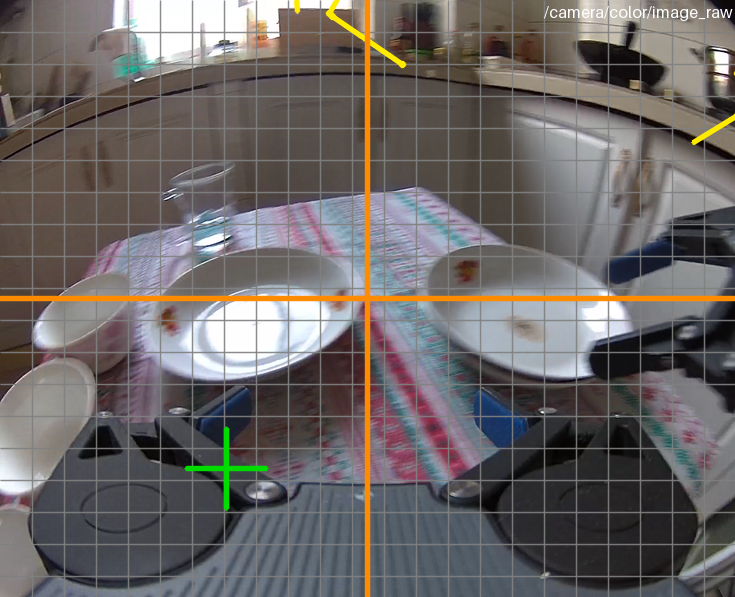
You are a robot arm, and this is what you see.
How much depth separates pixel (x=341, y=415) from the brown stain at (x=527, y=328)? ~0.062 m
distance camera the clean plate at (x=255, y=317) ~0.295 m
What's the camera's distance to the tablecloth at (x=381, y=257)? ~0.385 m
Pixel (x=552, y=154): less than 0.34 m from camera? nope
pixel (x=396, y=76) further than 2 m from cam nope
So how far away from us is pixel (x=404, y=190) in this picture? ~0.572 m
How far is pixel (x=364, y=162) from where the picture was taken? ~1.007 m
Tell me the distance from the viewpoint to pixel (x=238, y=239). ~0.429 m
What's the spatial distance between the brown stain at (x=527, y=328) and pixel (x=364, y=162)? ~0.880 m
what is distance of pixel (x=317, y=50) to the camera ~1.059 m
